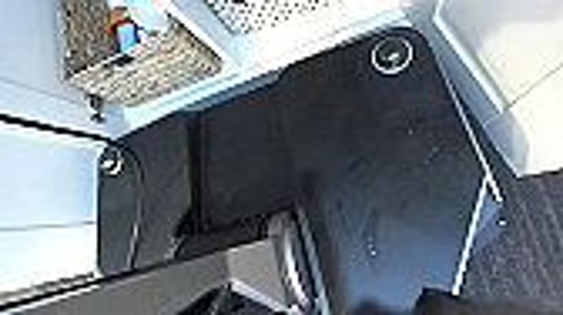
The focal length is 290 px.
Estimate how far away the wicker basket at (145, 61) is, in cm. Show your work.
Real size ≈ 33.1 cm
Edge pixels: (65, 38), (200, 77)
Size in the image = √((200 - 65)² + (77 - 38)²) = 141 px
Distance from the camera = focal length · real size / size in the image = 290 · 33.1 / 141 = 68.1 cm
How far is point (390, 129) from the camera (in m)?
0.397
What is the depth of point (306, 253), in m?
0.365
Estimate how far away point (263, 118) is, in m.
0.523
